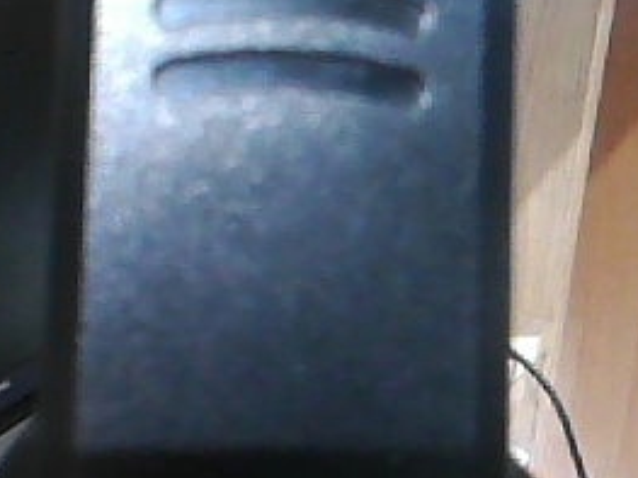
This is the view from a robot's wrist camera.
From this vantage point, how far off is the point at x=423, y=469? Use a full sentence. From where the picture was taken, the point at x=423, y=469 is about 8.4 cm away.
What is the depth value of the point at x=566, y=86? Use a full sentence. The camera is separated from the point at x=566, y=86 by 70.9 cm.
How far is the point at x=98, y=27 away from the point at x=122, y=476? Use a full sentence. Measured point to point, the point at x=98, y=27 and the point at x=122, y=476 are 3.1 cm apart.
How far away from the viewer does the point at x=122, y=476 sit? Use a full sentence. The point at x=122, y=476 appears at a camera distance of 8.1 cm.
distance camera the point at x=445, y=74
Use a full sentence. Seen from the camera, the point at x=445, y=74 lies at a depth of 8.6 cm.
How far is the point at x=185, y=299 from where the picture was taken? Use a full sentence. In camera coordinates, the point at x=185, y=299 has a depth of 8.2 cm.
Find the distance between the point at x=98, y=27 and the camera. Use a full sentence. Along the camera's viewing axis, the point at x=98, y=27 is 8.3 cm out.
